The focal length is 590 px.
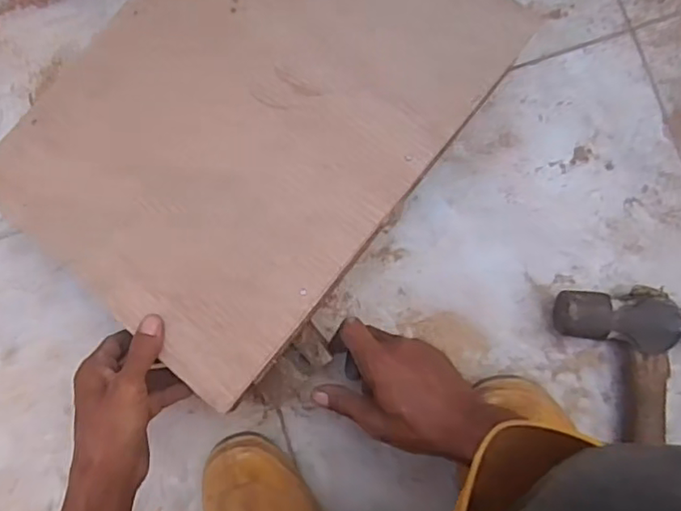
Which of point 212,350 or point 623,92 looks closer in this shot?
point 212,350

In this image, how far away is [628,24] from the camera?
0.54m

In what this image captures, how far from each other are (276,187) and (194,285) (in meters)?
0.10

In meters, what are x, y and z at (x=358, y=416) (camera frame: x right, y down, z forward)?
(0.012, 0.126, 0.477)

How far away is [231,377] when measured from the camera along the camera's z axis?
445 millimetres

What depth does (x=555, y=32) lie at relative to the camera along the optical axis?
0.54 metres

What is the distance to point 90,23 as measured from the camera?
56.0 centimetres

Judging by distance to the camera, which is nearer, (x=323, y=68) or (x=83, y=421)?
(x=83, y=421)

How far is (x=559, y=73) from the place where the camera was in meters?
0.54

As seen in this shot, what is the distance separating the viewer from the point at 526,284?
546 millimetres

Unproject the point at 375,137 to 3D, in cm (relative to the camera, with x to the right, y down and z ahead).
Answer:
(2.7, -9.4, 46.7)

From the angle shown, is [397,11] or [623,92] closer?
[397,11]

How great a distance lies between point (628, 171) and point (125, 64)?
447 mm

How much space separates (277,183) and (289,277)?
0.249ft

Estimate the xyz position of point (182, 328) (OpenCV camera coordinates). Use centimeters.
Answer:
(-12.5, 5.7, 45.2)

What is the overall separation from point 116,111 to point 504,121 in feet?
1.12

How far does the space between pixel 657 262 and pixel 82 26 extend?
582 millimetres

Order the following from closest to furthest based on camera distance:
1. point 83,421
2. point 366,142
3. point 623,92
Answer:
point 83,421
point 366,142
point 623,92

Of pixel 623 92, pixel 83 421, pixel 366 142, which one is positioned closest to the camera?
pixel 83 421

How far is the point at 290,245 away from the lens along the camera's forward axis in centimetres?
46.1

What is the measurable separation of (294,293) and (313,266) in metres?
0.03

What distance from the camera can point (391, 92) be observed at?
0.47 m

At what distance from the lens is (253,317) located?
1.489 feet
